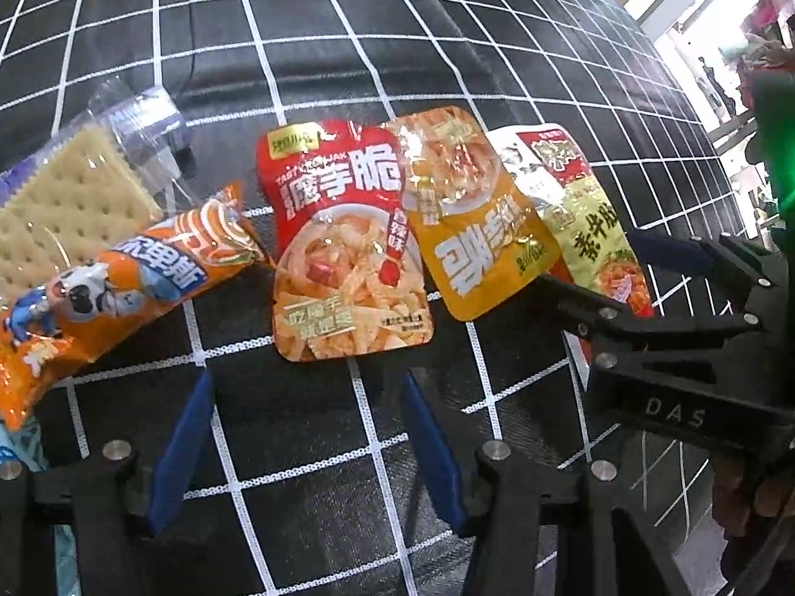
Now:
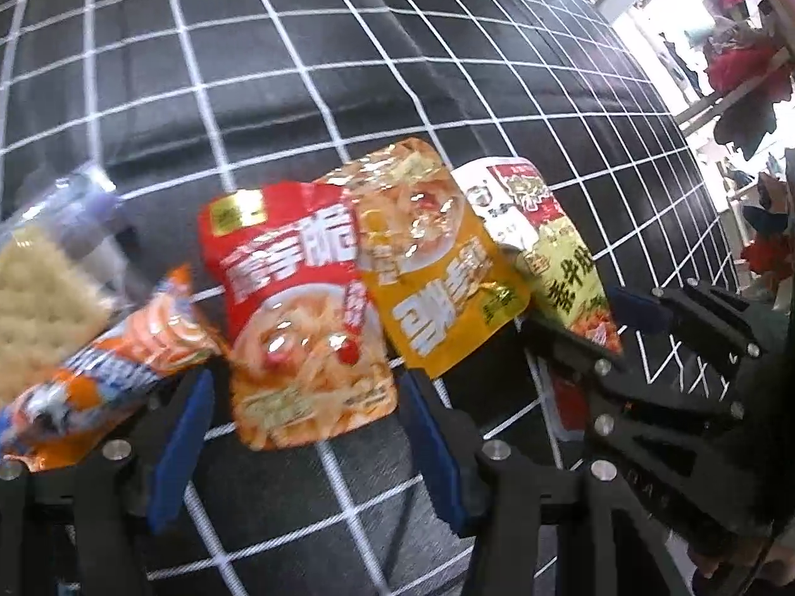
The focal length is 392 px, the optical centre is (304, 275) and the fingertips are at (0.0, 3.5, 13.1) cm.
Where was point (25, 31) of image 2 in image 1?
out of view
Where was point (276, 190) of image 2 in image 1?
[329, 125]
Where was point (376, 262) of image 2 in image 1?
[420, 203]
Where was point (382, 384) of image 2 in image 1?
[419, 313]
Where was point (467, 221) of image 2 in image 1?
[502, 180]
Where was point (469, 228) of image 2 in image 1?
[504, 187]
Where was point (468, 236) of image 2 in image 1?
[503, 194]
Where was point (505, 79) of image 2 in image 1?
[541, 67]
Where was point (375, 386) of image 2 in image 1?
[413, 314]
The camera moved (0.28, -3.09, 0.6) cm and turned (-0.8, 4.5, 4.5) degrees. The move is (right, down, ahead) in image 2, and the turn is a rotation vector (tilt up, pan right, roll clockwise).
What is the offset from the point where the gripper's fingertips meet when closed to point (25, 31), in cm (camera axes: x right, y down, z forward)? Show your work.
Match in image 1: out of view, so can't triangulate
Estimated depth ≈ 15.7 cm
Right of the camera ≈ -17.1 cm
Down from the camera ≈ -15.0 cm
From the fingertips = (right, down, depth) − fingertips = (-17.1, -15.0, 15.7) − (0.0, 3.5, 13.1) = (-17.1, -18.5, 2.6) cm
Is that point where the fingertips would close? no
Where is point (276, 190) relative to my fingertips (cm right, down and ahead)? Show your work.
Match in image 1: (329, 125)
Lens distortion: too large to triangulate
Estimated depth ≈ 14.4 cm
Right of the camera = (x − centre x) × depth / focal length = (276 − 304) × 14.4 / 392 = -1.0 cm
Down from the camera = (y − centre y) × depth / focal length = (190 − 275) × 14.4 / 392 = -3.1 cm
From the fingertips = (right, down, depth) − fingertips = (-1.0, -3.1, 14.4) − (0.0, 3.5, 13.1) = (-1.0, -6.6, 1.3) cm
Is that point where the fingertips would close? no
